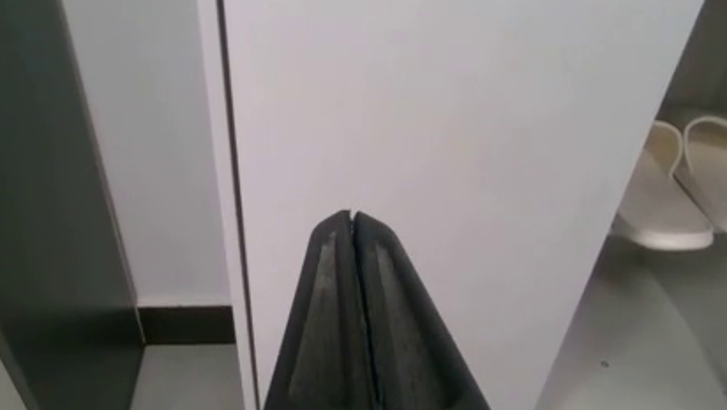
the surface at <503, 205> depth estimate ... 16.6 inches
range to the surface at <41, 241> ... 20.5 inches
deeper object, the surface at <203, 163> vs the surface at <466, 96> ... The surface at <203, 163>
the surface at <71, 34> vs the surface at <32, 327> closest ... The surface at <32, 327>
the surface at <237, 115> depth value ... 14.2 inches
Distance (the surface at <237, 115>, the surface at <32, 327>) ... 12.1 inches
